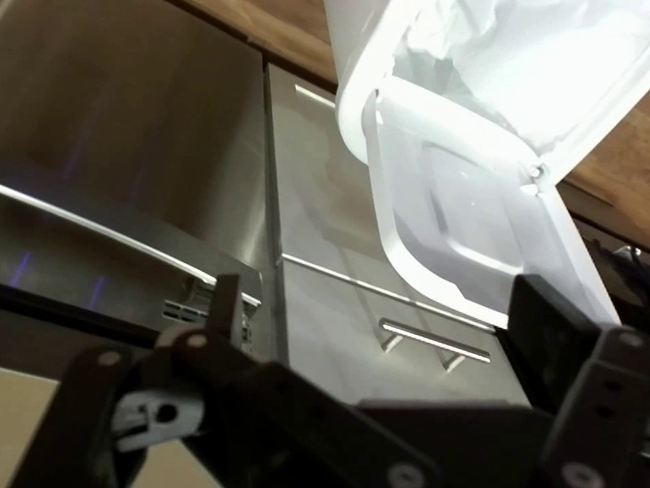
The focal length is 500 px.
### For this image, determine the depth of pixel column 592, row 280. (in cm) Number only.
53.4

### Given pixel column 117, row 230 and pixel column 573, row 238, return the one closer to the camera.
pixel column 117, row 230

### Q: distance between pixel column 545, row 57 and pixel column 592, row 280? (in cm) Number only.
27.5

### Of pixel column 527, row 425 and pixel column 31, row 244, which has the smaller depth?
pixel column 527, row 425

### How far does pixel column 527, row 425 sit from pixel column 117, row 230? (in cm) Number only.
30.9

### Work out how far pixel column 31, row 244 is from pixel column 114, row 355. (in cm) Number only.
28.6

### How far into the scene is pixel column 545, row 57, counting from the camera? (in cm) Number only.
62.0

